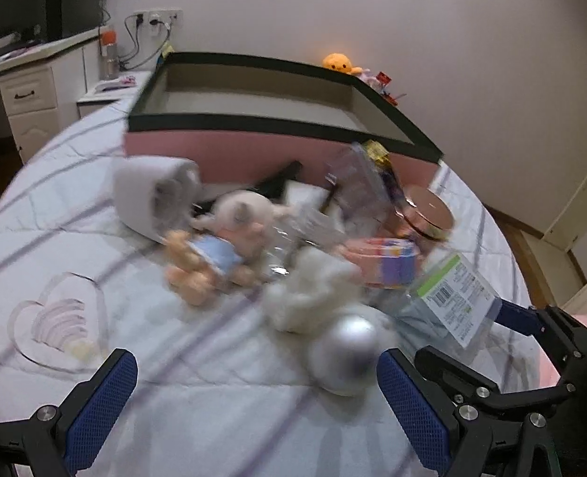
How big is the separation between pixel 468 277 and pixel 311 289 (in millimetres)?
124

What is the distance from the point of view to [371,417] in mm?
124

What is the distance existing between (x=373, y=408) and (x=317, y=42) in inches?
58.52

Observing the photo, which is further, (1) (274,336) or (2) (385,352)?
(1) (274,336)

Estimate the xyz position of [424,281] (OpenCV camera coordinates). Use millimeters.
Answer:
(78, 23, 158)

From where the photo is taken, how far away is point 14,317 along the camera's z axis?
0.100 meters

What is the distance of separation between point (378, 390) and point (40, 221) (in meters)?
0.245

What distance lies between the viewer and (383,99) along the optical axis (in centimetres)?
33.7

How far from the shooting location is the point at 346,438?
0.113 metres

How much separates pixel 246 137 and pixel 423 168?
0.553ft

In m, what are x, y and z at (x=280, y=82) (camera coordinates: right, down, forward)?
(-0.012, -0.228, 0.380)

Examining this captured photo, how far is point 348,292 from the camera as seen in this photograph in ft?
0.429

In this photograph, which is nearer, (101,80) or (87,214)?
(87,214)

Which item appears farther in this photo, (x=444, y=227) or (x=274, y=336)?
(x=444, y=227)

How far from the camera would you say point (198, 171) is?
0.207 m

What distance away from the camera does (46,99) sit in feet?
2.298

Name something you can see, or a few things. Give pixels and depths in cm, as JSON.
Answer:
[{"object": "doll", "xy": [209, 259], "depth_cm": 13.8}, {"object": "silver ball", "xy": [347, 355], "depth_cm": 11.3}]

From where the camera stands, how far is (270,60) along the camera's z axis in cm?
35.5
